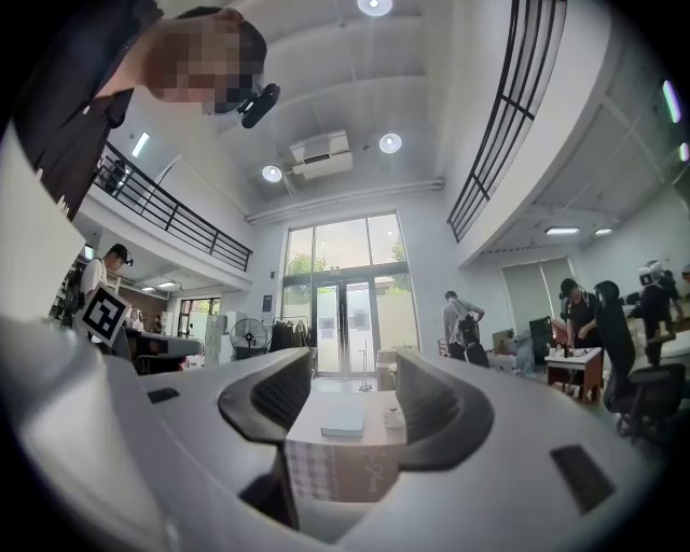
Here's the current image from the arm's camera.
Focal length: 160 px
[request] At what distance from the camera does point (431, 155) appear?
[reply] 3.53 metres
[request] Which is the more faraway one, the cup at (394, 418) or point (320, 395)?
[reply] Point (320, 395)
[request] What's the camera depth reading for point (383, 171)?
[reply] 4.55 metres
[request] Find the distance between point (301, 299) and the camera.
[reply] 4.30 metres
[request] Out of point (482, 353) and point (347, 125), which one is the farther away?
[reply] Point (347, 125)
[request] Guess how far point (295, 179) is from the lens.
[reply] 4.61 metres
